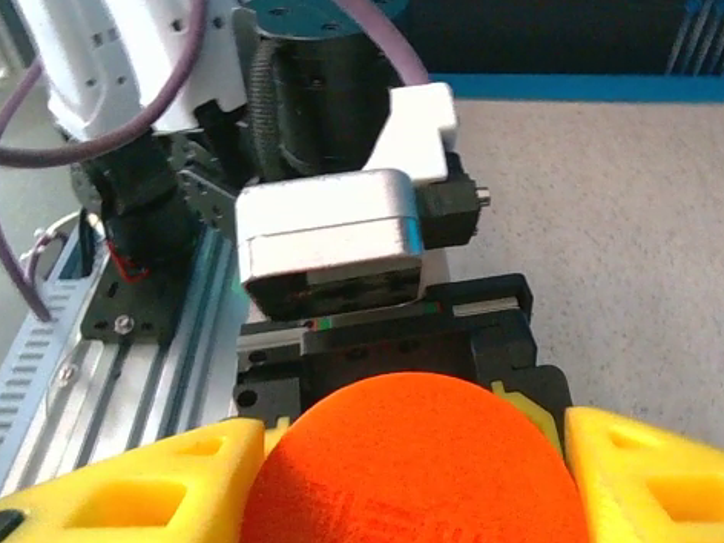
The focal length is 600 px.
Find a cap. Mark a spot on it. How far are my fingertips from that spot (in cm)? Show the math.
Where the fingertips would meet: pixel (414, 444), depth ≈ 9.3 cm
Cap: pixel (416, 485), depth ≈ 7.4 cm
Ahead = object depth − fingertip depth = 7.4 − 9.3 = -1.9 cm
Right of the fingertips ≈ 0.0 cm
Down from the fingertips ≈ -0.2 cm
Total distance = √(ahead² + right² + down²) = √((-1.9)² + 0.0² + (-0.2)²) = 1.9 cm
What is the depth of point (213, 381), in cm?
43.6
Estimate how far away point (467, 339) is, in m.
0.185
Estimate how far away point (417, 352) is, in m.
0.186
